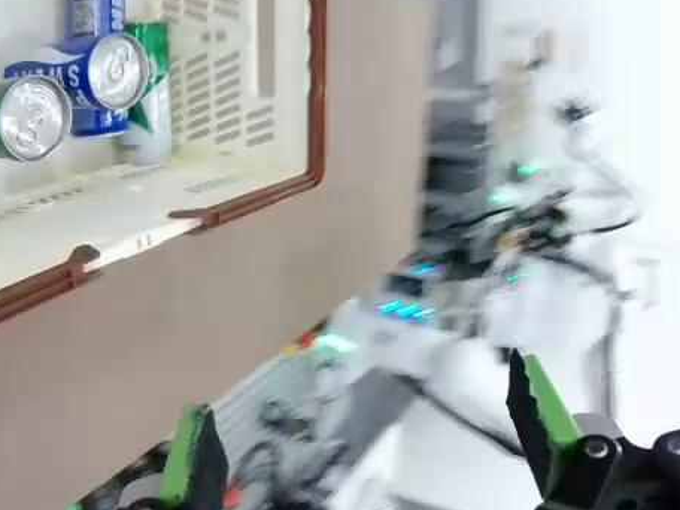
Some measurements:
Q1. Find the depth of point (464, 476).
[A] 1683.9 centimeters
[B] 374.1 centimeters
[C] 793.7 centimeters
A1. B

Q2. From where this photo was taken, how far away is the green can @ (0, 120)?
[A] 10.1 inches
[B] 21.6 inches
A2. A

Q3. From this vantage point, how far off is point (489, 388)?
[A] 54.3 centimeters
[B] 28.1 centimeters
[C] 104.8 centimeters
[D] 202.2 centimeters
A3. C

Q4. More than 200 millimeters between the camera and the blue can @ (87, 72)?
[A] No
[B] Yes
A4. B

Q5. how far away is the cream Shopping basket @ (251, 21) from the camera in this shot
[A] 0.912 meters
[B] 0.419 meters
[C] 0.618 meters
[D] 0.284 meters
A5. B

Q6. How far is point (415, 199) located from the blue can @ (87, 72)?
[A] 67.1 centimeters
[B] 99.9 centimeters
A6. B

